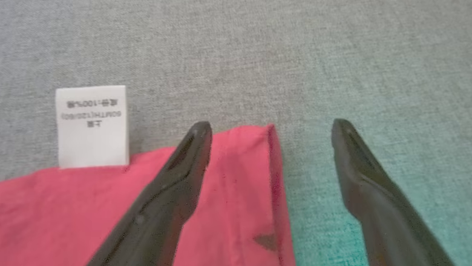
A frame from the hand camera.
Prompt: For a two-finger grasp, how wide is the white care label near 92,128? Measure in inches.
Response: The white care label near 92,128: about 1.1 inches.

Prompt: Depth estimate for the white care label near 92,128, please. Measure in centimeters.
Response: I'd say 11.5 centimeters.

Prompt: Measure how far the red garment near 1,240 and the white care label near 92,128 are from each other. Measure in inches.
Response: Close to 2.1 inches.

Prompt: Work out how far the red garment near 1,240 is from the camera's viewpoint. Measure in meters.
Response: Roughly 0.106 meters from the viewpoint.

